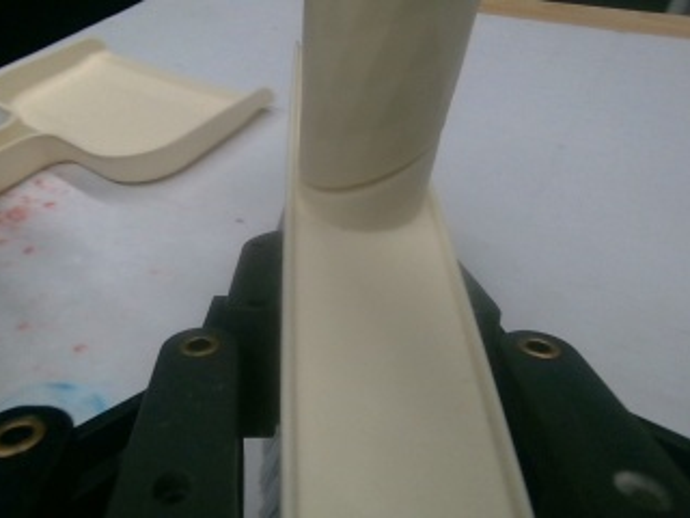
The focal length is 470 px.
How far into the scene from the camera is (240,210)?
0.214 m

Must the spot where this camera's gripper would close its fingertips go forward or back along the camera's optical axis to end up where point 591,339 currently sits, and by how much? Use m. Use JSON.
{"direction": "forward", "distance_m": 0.050}

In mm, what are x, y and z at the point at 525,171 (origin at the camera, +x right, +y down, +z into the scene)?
(84, -41, 228)

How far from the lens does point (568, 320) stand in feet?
0.553

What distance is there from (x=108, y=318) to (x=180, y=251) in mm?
41

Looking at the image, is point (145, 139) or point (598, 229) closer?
point (598, 229)

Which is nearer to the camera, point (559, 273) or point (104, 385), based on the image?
point (104, 385)

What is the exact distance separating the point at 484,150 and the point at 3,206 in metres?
0.245

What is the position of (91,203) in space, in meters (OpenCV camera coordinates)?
(-0.125, -0.027, 0.221)

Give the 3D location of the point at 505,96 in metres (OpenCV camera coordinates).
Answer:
(0.091, -0.094, 0.277)

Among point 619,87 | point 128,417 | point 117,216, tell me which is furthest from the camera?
point 619,87

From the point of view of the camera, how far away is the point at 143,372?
0.156m

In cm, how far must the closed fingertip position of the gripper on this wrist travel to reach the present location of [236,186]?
13.2

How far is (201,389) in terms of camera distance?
0.062 meters

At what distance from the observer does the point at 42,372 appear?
157mm

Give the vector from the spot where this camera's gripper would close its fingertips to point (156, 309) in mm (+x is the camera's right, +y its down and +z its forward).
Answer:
(-71, 13, 62)

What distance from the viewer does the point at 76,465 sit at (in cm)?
5.9

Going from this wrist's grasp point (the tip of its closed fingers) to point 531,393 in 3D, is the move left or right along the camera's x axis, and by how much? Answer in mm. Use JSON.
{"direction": "right", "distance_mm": 26}

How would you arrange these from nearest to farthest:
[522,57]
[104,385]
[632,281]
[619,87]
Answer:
1. [104,385]
2. [632,281]
3. [619,87]
4. [522,57]

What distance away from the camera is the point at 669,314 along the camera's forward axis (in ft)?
0.556

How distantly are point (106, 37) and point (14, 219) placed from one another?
22.5cm

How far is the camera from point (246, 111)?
0.255 m

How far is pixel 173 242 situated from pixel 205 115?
0.105 metres

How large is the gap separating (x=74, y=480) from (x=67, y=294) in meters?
0.146

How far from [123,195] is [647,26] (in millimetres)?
385

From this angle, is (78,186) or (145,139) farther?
(145,139)

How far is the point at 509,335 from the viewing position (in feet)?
0.257
